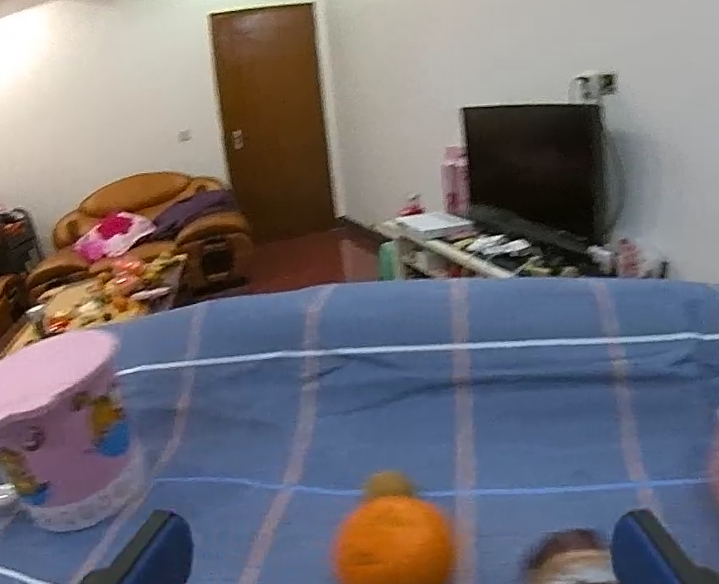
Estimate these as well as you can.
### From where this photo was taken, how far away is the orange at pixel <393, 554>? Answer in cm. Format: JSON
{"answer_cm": 15.8}

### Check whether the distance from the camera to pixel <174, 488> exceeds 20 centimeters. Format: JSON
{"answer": true}

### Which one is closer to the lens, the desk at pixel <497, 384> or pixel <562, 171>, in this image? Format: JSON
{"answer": "desk at pixel <497, 384>"}

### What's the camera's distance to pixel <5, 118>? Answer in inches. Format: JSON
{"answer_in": 129.7}

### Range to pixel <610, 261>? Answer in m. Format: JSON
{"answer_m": 1.319}

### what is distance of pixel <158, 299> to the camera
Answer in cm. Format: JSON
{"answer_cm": 176.7}

